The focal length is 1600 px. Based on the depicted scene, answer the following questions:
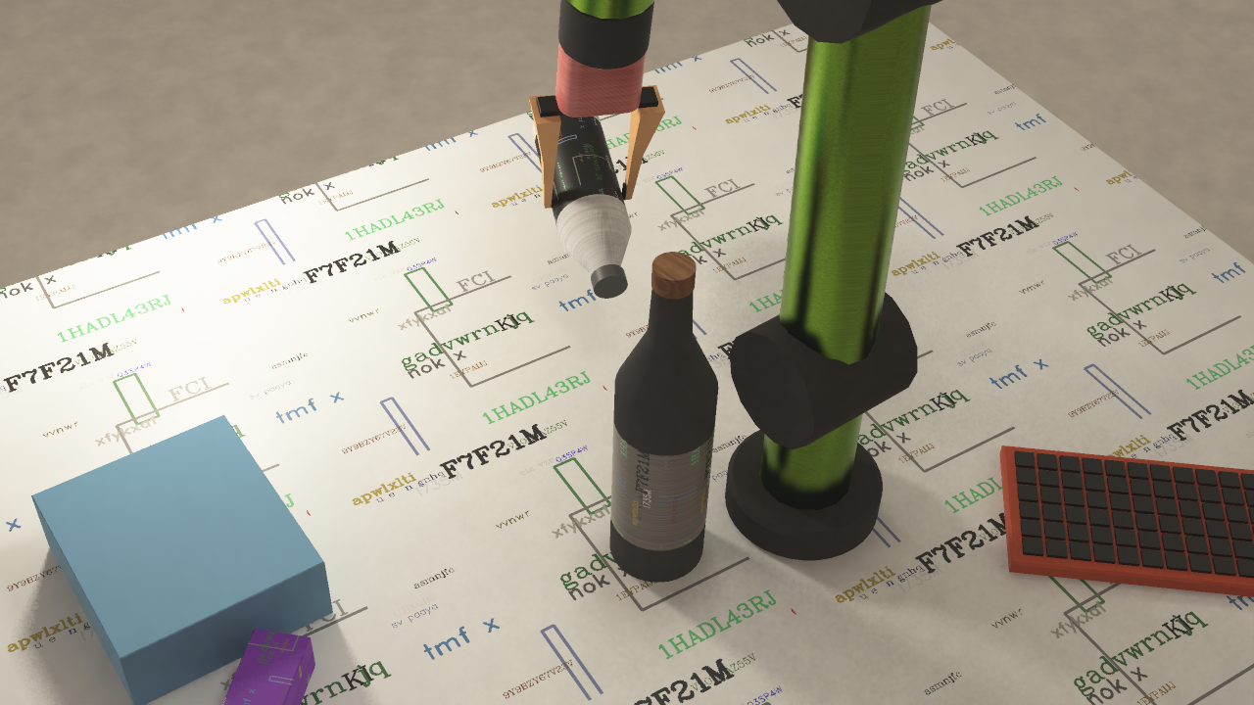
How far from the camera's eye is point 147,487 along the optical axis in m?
1.25

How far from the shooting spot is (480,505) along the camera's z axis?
1325 mm

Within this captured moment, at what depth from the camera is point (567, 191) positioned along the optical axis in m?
1.40

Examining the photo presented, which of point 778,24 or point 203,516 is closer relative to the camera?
point 203,516

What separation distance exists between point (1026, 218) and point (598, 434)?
52.7 cm

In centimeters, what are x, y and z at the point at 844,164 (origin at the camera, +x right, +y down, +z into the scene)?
(14.3, -12.3, 105.0)

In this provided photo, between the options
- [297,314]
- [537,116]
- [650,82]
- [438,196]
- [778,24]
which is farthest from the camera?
[778,24]

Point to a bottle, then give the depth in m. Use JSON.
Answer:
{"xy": [590, 204], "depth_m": 1.384}

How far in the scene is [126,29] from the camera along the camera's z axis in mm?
3081

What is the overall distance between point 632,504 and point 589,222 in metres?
0.28

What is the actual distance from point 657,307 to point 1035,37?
2.27 metres

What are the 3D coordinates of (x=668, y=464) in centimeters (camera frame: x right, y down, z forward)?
(3.1, 8.2, 117.5)

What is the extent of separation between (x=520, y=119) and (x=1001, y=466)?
0.66 m

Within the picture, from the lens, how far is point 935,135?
5.616ft

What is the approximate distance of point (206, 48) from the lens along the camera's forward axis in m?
3.04

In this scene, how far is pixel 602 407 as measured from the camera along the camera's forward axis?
1409mm

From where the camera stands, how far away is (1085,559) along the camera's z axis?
1281 mm

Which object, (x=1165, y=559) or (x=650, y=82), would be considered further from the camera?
(x=650, y=82)
